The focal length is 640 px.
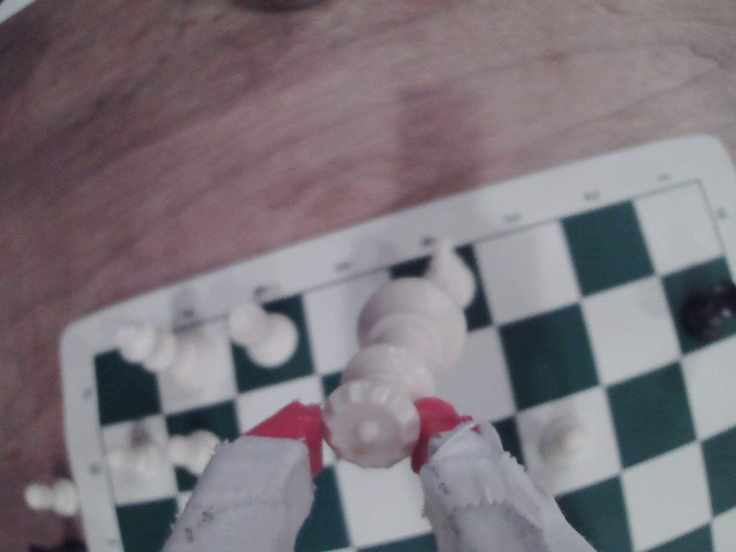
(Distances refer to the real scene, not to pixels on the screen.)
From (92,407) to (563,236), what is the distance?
232 mm

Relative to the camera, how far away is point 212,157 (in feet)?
1.006

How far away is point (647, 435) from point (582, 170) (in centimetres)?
12.1

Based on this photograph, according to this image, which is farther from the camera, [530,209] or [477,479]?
[530,209]

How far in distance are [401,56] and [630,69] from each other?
12.0 centimetres

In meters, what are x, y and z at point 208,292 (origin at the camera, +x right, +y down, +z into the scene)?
(-0.073, 0.007, 0.282)

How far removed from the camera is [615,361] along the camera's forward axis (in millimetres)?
239

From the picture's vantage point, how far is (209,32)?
1.111 feet

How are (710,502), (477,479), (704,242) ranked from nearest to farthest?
(477,479)
(710,502)
(704,242)

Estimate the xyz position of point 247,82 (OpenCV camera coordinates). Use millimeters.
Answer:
(-64, -104, 319)

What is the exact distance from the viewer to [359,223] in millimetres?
279

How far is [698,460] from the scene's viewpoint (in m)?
0.218

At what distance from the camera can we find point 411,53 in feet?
1.001

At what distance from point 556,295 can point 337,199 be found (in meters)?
0.107

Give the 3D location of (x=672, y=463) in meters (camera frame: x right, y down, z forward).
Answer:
(0.127, 0.077, 0.221)

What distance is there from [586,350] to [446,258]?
7.1cm

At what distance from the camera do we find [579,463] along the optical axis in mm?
230

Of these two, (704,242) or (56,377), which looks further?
(56,377)

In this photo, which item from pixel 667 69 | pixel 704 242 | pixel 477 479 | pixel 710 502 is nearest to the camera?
pixel 477 479

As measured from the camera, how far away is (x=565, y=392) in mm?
239

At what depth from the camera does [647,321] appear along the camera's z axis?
240 millimetres

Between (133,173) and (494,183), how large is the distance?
186 mm

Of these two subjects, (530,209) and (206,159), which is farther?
(206,159)
